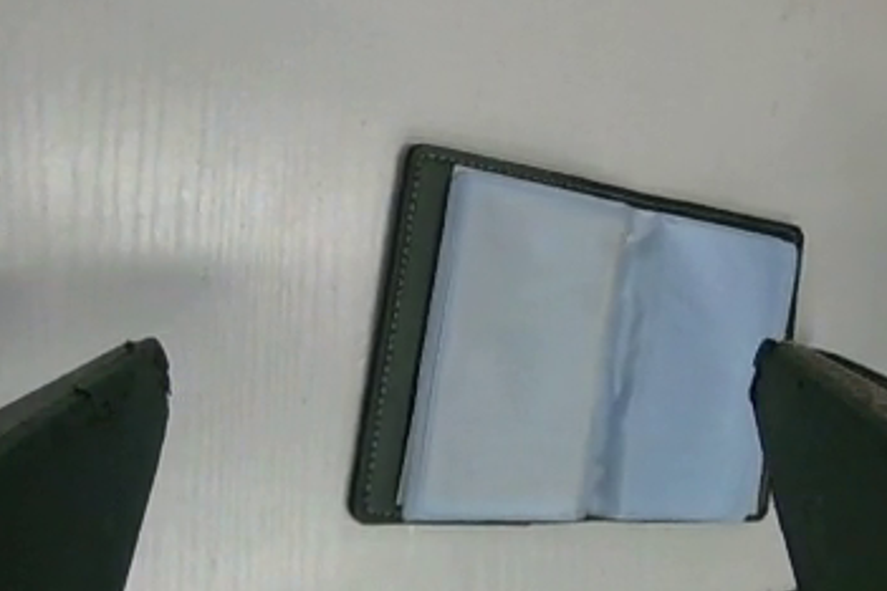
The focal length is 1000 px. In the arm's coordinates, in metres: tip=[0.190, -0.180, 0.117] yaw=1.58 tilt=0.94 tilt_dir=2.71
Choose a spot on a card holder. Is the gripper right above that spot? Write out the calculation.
Card holder: at (572, 322)
Going straight down, the gripper lands at: (236, 292)
Error right in the picture: about 0.097 m
Error up in the picture: about -0.014 m
Picture right, in the arm's axes = (cos(yaw), sin(yaw)) = (cos(1.58), sin(1.58)) = (-0.009, 1.000)
Picture up, in the arm's axes = (-sin(yaw), cos(yaw)) = (-1.000, -0.009)
Move = error right * picture right + error up * picture up = 0.097 * (-0.009, 1.000) + (-0.014) * (-1.000, -0.009) = (0.013, 0.097) m
New position = tip + move = (0.190, -0.180) + (0.013, 0.097) = (0.203, -0.083) m
Length of the move = sqrt(0.013^2 + 0.097^2) = 0.098 m
Lined up (within 0.02 m)? 0.098 >= 0.02, so no
